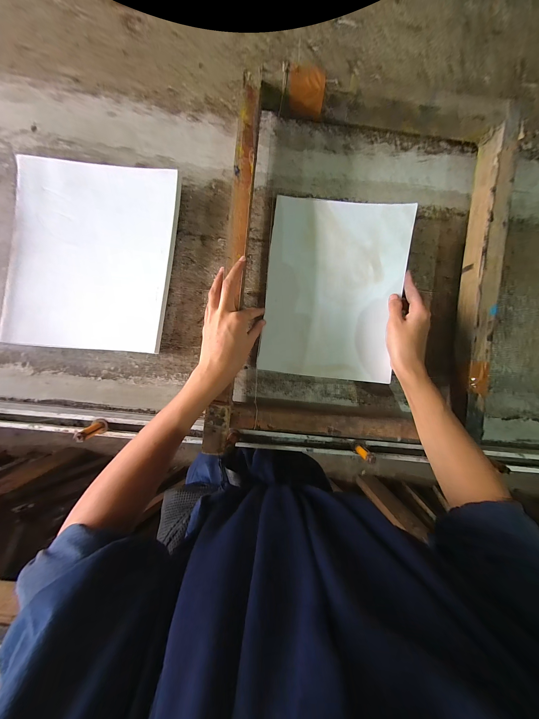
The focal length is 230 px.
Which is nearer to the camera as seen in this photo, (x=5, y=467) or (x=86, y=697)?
(x=86, y=697)

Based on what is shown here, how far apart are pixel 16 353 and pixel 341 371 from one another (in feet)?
1.644

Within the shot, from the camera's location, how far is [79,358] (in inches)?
13.91

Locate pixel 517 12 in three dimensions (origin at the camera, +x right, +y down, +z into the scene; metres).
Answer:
(0.416, -0.583, 0.382)

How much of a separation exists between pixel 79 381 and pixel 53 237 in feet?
0.711

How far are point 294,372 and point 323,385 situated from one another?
0.059 metres

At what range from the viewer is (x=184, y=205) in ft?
1.168

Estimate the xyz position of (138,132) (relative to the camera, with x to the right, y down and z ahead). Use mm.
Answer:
(-203, -352, 352)

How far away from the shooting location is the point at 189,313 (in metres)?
0.360

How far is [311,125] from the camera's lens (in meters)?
0.365

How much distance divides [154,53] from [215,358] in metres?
0.490

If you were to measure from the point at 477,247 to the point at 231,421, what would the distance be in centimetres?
45.2

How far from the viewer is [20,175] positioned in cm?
32.9

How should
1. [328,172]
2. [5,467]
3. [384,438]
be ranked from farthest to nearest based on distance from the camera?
1. [5,467]
2. [328,172]
3. [384,438]

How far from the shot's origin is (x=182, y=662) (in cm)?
12.7

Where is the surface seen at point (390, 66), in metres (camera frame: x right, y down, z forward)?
(0.196, -0.476, 0.369)

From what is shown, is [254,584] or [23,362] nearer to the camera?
[254,584]

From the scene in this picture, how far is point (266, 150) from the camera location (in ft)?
1.184

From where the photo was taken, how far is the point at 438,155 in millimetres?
374

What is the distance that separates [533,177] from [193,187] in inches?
22.38

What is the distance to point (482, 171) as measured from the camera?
0.353 metres

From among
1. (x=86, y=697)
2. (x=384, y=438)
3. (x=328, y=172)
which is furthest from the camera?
(x=328, y=172)

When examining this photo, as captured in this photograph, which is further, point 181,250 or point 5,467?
point 5,467
